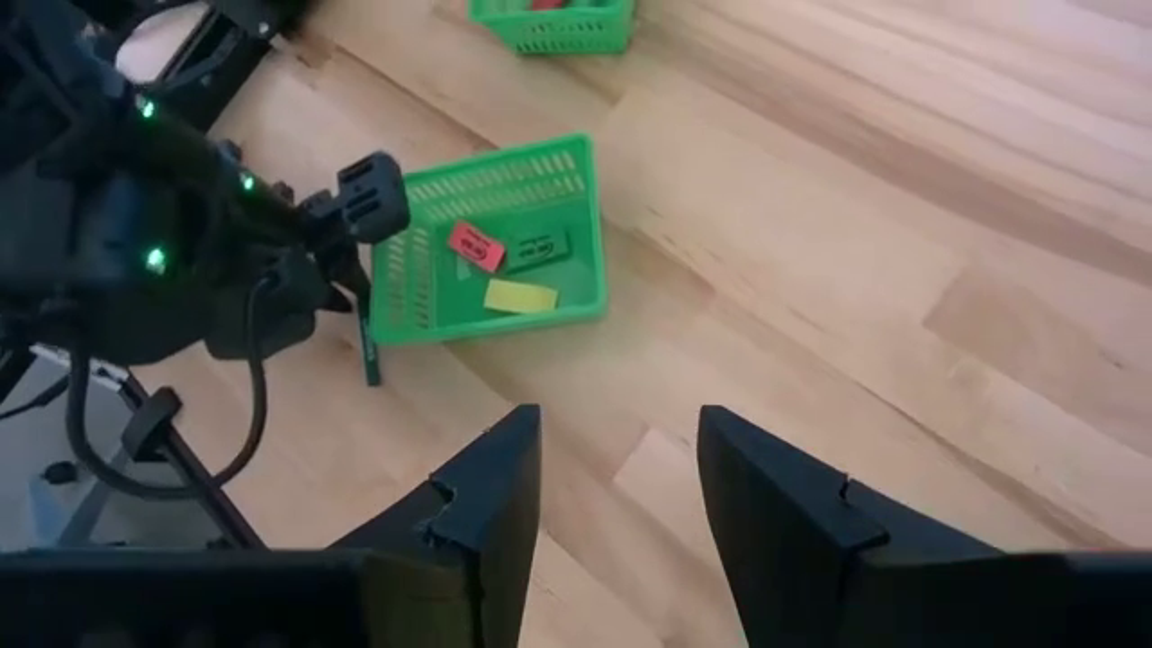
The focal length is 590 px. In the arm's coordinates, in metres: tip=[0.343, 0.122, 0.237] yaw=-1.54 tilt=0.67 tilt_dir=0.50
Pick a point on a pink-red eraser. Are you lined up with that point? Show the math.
Pink-red eraser: pixel (474, 245)
Where the gripper would land if it went straight down: (732, 452)
Offset right in the image: about -0.169 m
Offset up in the image: about 0.144 m
Image right, in the arm's axes = (cos(yaw), sin(yaw)) = (cos(-1.54), sin(-1.54)) = (0.031, -1.000)
Image up, in the arm's axes = (-sin(yaw), cos(yaw)) = (1.000, 0.031)
Move = offset right * image right + offset up * image up = -0.169 * (0.031, -1.000) + 0.144 * (1.000, 0.031) = (0.139, 0.173) m
Goal = tip + move = (0.343, 0.122) + (0.139, 0.173) = (0.482, 0.295) m
Distance to move = sqrt(0.139^2 + 0.173^2) = 0.222 m
Lined up (within 0.02 m)? 0.222 >= 0.02, so no
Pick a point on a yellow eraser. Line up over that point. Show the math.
Yellow eraser: pixel (513, 297)
Where the gripper would land if it went straight down: (732, 452)
Offset right in the image: about -0.137 m
Offset up in the image: about 0.103 m
Image right, in the arm's axes = (cos(yaw), sin(yaw)) = (cos(-1.54), sin(-1.54)) = (0.031, -1.000)
Image up, in the arm's axes = (-sin(yaw), cos(yaw)) = (1.000, 0.031)
Move = offset right * image right + offset up * image up = -0.137 * (0.031, -1.000) + 0.103 * (1.000, 0.031) = (0.099, 0.140) m
Goal = tip + move = (0.343, 0.122) + (0.099, 0.140) = (0.442, 0.262) m
Distance to move = sqrt(0.099^2 + 0.140^2) = 0.171 m
Lined up before moving (within 0.02 m)? 0.171 >= 0.02, so no
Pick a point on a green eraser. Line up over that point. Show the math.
Green eraser: pixel (537, 249)
Where the gripper would land if it went straight down: (732, 452)
Offset right in the image: about -0.121 m
Offset up in the image: about 0.137 m
Image right, in the arm's axes = (cos(yaw), sin(yaw)) = (cos(-1.54), sin(-1.54)) = (0.031, -1.000)
Image up, in the arm's axes = (-sin(yaw), cos(yaw)) = (1.000, 0.031)
Move = offset right * image right + offset up * image up = -0.121 * (0.031, -1.000) + 0.137 * (1.000, 0.031) = (0.133, 0.125) m
Goal = tip + move = (0.343, 0.122) + (0.133, 0.125) = (0.476, 0.247) m
Distance to move = sqrt(0.133^2 + 0.125^2) = 0.183 m
Lined up before moving (within 0.02 m)? 0.183 >= 0.02, so no
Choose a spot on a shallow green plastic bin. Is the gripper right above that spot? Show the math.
Shallow green plastic bin: pixel (602, 33)
Where the gripper would land if it went straight down: (732, 452)
Offset right in the image: about -0.067 m
Offset up in the image: about 0.281 m
Image right, in the arm's axes = (cos(yaw), sin(yaw)) = (cos(-1.54), sin(-1.54)) = (0.031, -1.000)
Image up, in the arm's axes = (-sin(yaw), cos(yaw)) = (1.000, 0.031)
Move = offset right * image right + offset up * image up = -0.067 * (0.031, -1.000) + 0.281 * (1.000, 0.031) = (0.279, 0.076) m
Goal = tip + move = (0.343, 0.122) + (0.279, 0.076) = (0.622, 0.198) m
Distance to move = sqrt(0.279^2 + 0.076^2) = 0.289 m
Lined up (within 0.02 m)? 0.289 >= 0.02, so no
